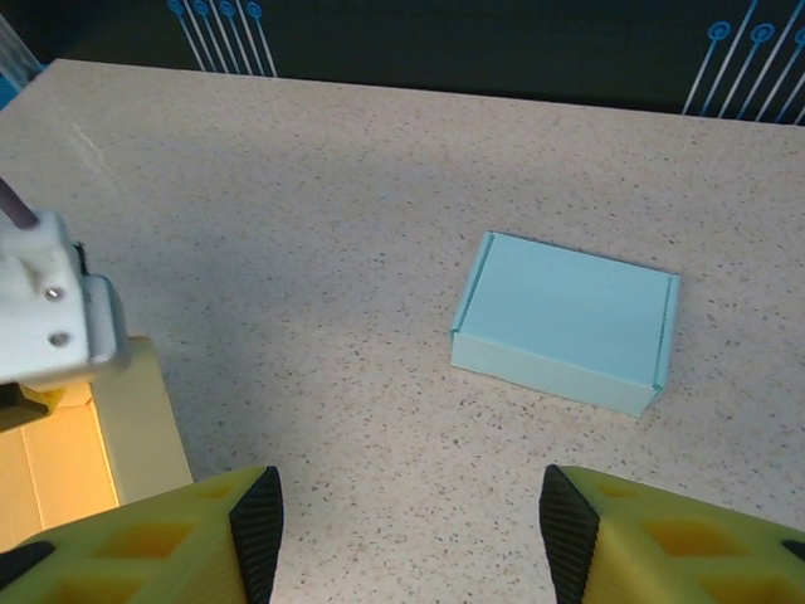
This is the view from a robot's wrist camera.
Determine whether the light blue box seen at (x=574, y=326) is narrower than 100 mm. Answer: No
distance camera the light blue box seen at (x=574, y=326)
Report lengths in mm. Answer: 364
